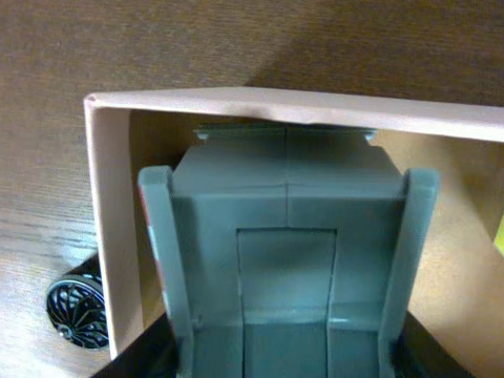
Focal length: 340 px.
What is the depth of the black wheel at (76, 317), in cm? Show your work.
True size ~ 4.6 cm
Edge pixels: (70, 271), (81, 345)
Apparent size = sqrt((81 - 70)**2 + (345 - 271)**2) = 75 px
Distance = focal length * true size / apparent size = 340 * 4.6 / 75 = 20.9 cm
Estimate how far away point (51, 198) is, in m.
0.209
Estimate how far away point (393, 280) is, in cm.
6.9
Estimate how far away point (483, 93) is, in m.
0.143
